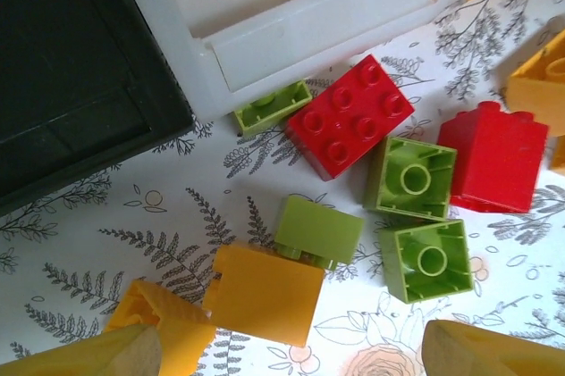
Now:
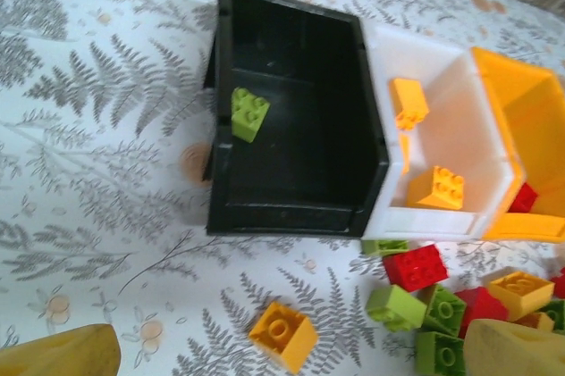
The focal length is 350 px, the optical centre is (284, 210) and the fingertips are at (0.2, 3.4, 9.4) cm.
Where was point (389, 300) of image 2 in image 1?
[278, 232]
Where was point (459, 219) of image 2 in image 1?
out of view
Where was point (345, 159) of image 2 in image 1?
out of view
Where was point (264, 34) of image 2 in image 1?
out of view
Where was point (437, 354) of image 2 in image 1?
[412, 262]
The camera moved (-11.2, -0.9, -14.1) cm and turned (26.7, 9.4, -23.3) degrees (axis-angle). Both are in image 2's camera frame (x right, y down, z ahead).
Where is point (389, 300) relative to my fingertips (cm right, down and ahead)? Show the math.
Same point in image 1: (278, 232)
Lens distortion: small
With the camera's turn undone = (278, 232) rotated by (-26.7, -9.4, 23.3) degrees = (168, 394)
Shift in x = 168 - 389 = -221 px
Pixels from centre = 168 - 284 = -116 px
Depth = (focal length * move right - pixels from centre * move ahead) / shift = (350 * (-11.2) - (-116) * (-14.1)) / (-221) = (-3920 - 1635.6) / (-221) = -5555.6 / (-221) = 25.1 cm
Right of the camera = (x - centre x) * depth / focal length = (389 - 284) * 25.1 / 350 = 7.5 cm
Down from the camera = (y - centre y) * depth / focal length = (300 - 210) * 25.1 / 350 = 6.5 cm
Offset = (right, down, depth) - fingertips = (7.5, 6.5, 25.1) - (0.2, 3.4, 9.4) = (7.3, 3.1, 15.7) cm
Between the fingers? no
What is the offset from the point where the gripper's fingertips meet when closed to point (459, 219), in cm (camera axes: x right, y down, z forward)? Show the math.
Same point in image 1: out of view, so can't triangulate
Estimated depth ≈ 29.6 cm
Right of the camera = (x - centre x) * depth / focal length = (459 - 284) * 29.6 / 350 = 14.8 cm
Down from the camera = (y - centre y) * depth / focal length = (219 - 210) * 29.6 / 350 = 0.8 cm
Offset = (right, down, depth) - fingertips = (14.8, 0.8, 29.6) - (0.2, 3.4, 9.4) = (14.6, -2.6, 20.2) cm
Between the fingers? no
